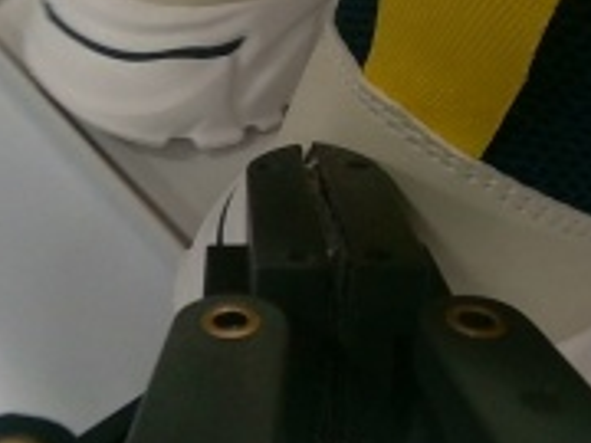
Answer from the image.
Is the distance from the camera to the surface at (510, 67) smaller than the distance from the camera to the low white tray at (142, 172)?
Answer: Yes
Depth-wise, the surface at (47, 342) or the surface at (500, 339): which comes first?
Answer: The surface at (500, 339) is nearer.
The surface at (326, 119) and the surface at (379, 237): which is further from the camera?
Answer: The surface at (326, 119), I'd say.
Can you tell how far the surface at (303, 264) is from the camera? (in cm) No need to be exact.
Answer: About 8cm.
